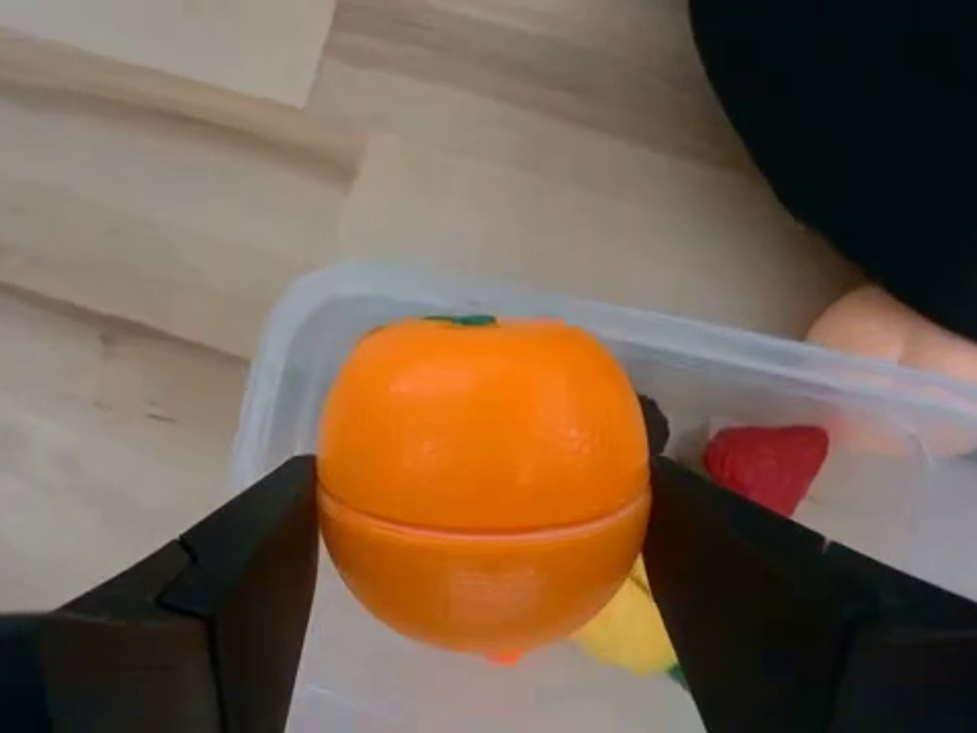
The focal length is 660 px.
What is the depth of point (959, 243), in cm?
15.7
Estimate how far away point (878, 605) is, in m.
0.061
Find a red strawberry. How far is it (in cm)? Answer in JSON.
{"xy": [770, 467], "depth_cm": 19.9}
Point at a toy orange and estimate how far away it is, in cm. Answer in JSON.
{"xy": [483, 473], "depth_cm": 9.2}
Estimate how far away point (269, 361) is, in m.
0.158
